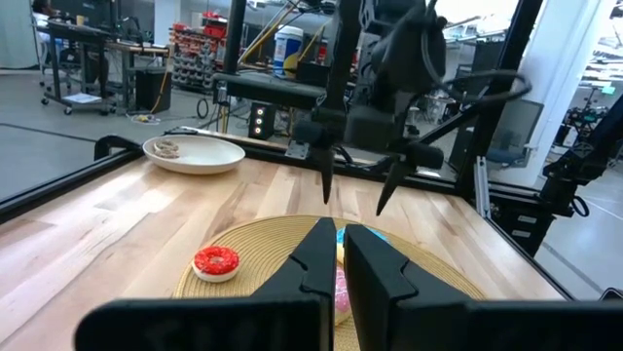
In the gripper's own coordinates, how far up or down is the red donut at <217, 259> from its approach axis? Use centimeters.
The gripper should go 14 cm down.

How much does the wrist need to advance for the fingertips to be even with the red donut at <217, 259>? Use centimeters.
Roughly 19 cm ahead of the tips.

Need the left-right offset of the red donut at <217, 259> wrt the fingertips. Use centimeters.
Best guess: 11 cm left.

